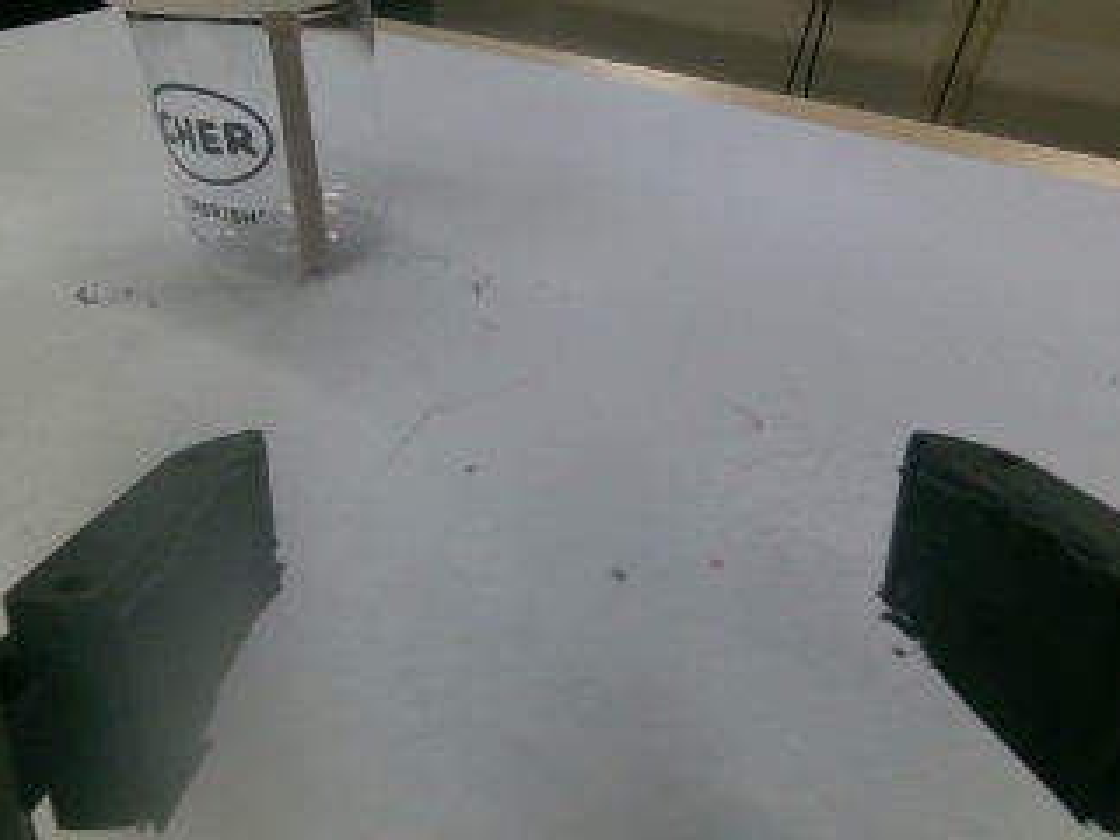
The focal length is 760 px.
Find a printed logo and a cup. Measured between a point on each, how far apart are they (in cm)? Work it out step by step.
Printed logo: at (218, 134), depth ≈ 22.1 cm
Cup: at (260, 64), depth ≈ 21.0 cm
Difference in the image plane ≈ 2.2 cm
Depth difference = 22.1 − 21.0 = 1.1 cm
Distance = √(difference in the image plane² + depth difference²) = √(2.2² + 1.1²) = 2.5 cm
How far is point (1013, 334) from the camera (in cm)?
23.9
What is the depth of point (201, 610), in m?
0.078
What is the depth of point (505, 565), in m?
0.167
